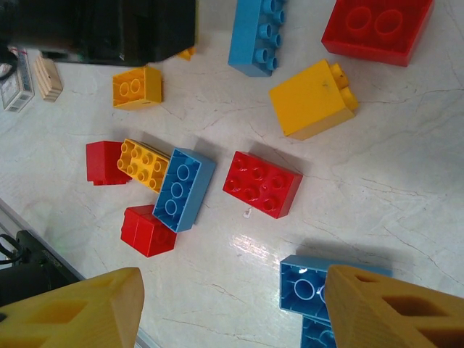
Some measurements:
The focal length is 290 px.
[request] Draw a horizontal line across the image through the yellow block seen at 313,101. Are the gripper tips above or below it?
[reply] The gripper tips appear below the yellow block seen at 313,101 in the image.
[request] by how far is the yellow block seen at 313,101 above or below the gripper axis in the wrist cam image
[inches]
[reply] Viewed through the wrist-mounted camera, the yellow block seen at 313,101 is displaced vertically from the gripper's boresight by 1.5 inches up.
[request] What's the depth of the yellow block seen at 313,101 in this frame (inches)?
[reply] Along the camera's viewing axis, the yellow block seen at 313,101 is 6.4 inches out.
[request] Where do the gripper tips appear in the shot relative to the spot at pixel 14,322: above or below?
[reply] The gripper tips appear above the spot at pixel 14,322 in the shot.
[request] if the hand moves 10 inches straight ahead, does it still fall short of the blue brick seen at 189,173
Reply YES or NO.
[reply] NO
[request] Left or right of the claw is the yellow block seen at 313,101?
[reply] The lateral correction needed for the yellow block seen at 313,101 is to the right.
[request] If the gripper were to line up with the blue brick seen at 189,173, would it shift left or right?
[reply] With respect to the fingers, the blue brick seen at 189,173 is located on the left.
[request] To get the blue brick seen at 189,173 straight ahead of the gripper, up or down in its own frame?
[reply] In the end effector's frame, pointing straight at the blue brick seen at 189,173 requires the gripper to move down.
